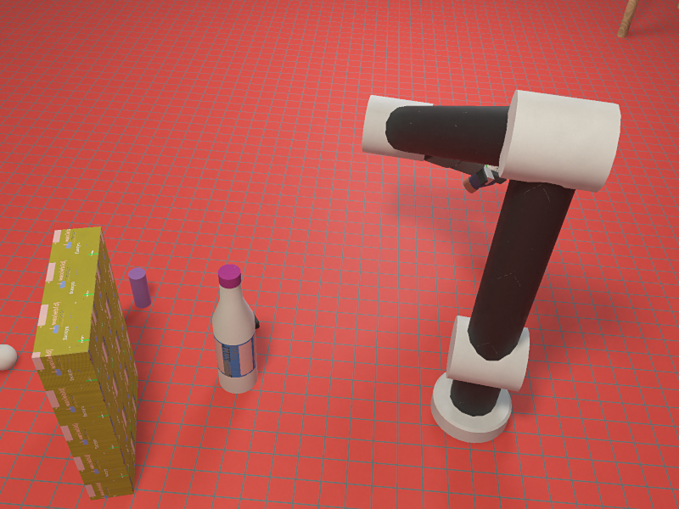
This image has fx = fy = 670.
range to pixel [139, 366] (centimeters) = 104.9
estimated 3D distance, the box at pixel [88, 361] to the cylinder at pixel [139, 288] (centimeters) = 41.5
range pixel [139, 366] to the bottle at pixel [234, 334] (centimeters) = 21.8
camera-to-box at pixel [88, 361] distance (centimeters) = 70.0
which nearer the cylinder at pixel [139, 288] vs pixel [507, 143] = pixel [507, 143]
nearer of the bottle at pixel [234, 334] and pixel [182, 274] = bottle at pixel [234, 334]
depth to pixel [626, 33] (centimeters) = 205.3
